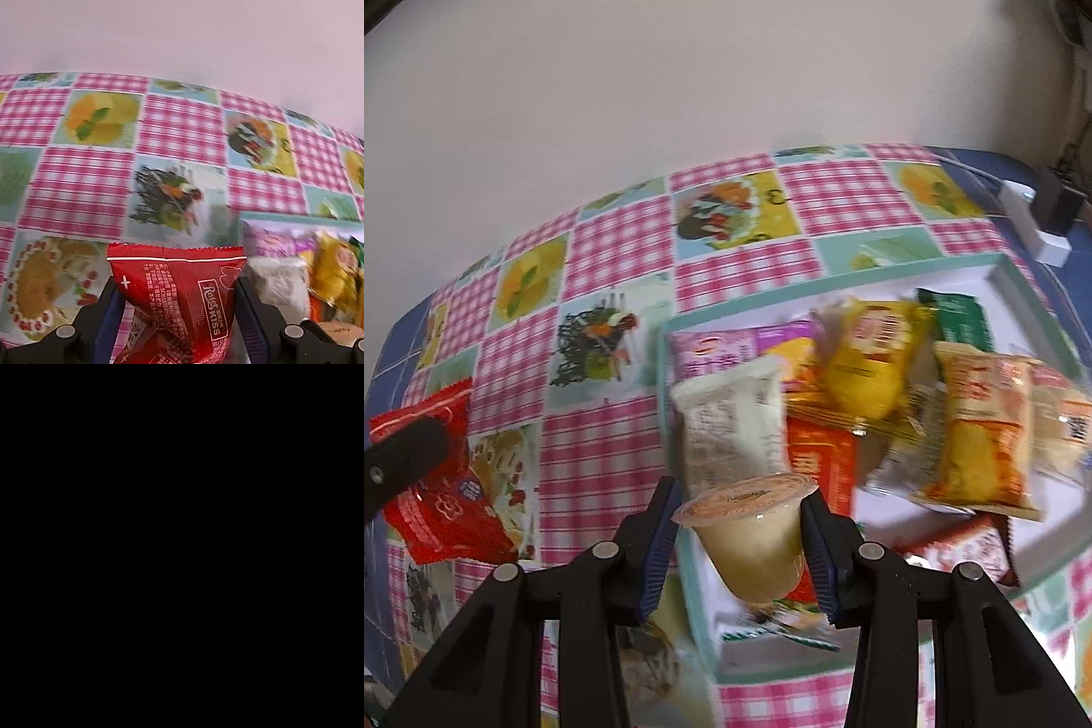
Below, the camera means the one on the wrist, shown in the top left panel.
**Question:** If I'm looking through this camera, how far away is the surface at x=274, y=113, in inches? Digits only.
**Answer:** 17.1

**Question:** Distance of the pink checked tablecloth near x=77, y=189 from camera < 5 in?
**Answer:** no

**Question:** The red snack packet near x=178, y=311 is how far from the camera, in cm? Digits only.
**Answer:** 8.9

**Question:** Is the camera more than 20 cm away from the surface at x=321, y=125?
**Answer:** yes

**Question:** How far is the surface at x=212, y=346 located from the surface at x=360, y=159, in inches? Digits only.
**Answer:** 20.7

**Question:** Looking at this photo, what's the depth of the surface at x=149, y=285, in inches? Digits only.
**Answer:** 3.7

